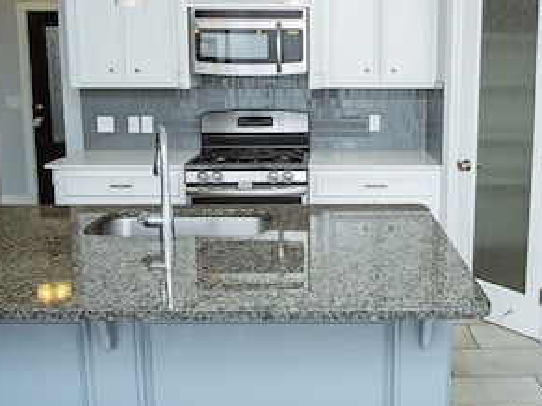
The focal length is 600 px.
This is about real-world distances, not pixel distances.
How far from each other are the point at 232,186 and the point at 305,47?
98cm

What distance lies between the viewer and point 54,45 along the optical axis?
6.06 meters

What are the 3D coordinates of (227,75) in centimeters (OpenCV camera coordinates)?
(-27, -82, 383)

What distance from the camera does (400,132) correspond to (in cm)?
424

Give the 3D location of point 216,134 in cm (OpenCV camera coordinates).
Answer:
(-38, -49, 429)

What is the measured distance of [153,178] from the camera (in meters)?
3.91

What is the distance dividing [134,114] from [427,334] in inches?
125

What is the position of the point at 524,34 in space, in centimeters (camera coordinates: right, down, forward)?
(135, -89, 302)

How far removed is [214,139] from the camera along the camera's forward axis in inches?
170

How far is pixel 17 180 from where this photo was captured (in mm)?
6451

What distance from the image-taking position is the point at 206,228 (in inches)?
96.9

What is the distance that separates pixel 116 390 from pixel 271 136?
2.59 metres

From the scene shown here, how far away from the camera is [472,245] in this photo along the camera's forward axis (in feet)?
11.6

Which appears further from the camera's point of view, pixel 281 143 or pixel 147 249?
pixel 281 143

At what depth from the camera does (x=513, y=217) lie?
327 cm

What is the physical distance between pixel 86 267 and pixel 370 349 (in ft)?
2.86

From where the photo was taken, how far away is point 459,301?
152cm

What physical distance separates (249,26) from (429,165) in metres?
1.42

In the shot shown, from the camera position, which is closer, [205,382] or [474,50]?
[205,382]

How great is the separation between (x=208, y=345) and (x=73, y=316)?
467 millimetres

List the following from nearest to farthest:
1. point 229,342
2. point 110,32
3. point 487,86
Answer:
point 229,342
point 487,86
point 110,32

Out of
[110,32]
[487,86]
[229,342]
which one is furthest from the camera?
[110,32]
